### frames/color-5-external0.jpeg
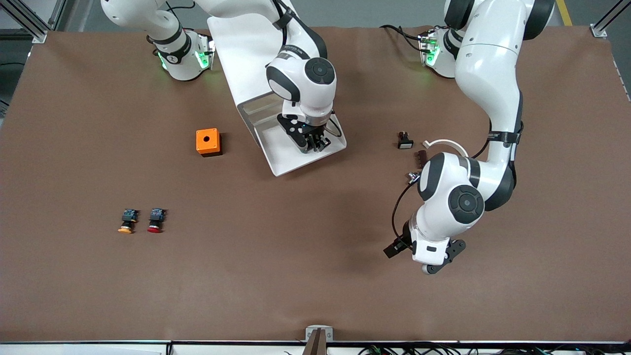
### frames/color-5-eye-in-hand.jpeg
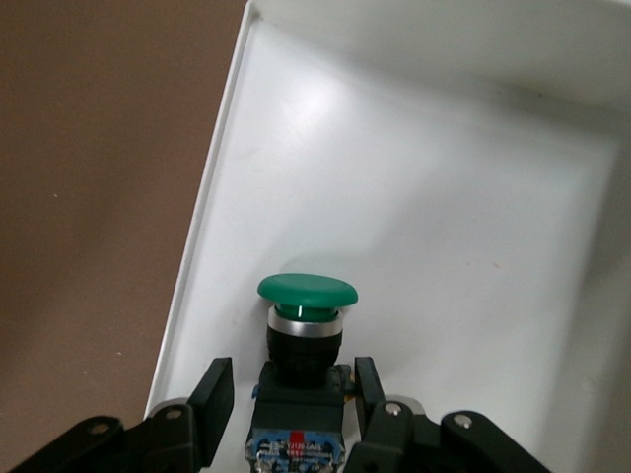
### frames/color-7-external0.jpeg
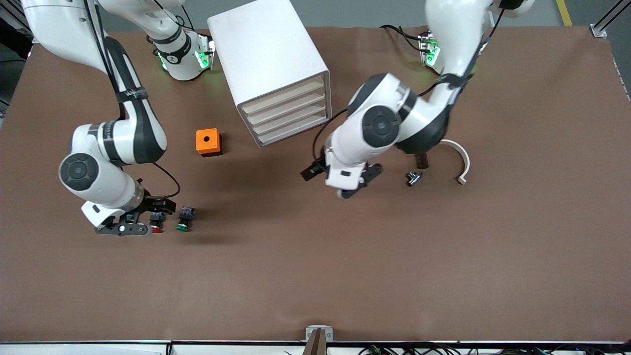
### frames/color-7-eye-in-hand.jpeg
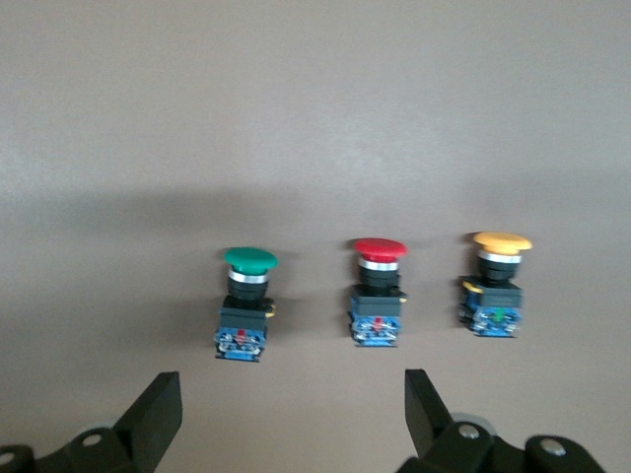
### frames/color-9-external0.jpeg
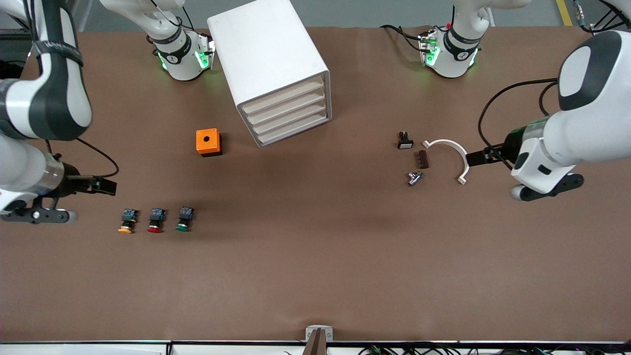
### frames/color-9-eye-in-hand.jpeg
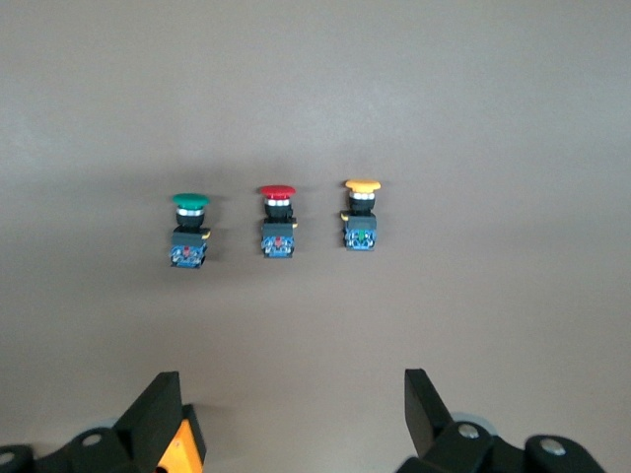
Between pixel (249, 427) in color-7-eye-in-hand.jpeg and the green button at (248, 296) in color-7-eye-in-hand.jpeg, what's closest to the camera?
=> the green button at (248, 296) in color-7-eye-in-hand.jpeg
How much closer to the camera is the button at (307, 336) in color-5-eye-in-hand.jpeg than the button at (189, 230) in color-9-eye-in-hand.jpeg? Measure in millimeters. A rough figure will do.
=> 283 mm
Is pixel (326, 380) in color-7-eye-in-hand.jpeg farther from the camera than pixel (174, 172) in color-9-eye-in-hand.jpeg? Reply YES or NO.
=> NO
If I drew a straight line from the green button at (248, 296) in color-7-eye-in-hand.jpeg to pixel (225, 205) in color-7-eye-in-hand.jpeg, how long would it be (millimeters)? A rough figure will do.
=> 69 mm
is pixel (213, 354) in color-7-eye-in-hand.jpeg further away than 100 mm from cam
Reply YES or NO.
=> YES
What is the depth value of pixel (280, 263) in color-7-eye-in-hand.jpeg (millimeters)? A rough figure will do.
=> 294 mm
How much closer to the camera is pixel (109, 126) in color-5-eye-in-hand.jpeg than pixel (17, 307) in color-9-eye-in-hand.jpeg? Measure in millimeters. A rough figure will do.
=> 195 mm
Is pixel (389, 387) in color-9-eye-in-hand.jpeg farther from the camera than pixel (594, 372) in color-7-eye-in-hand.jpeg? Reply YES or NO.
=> YES
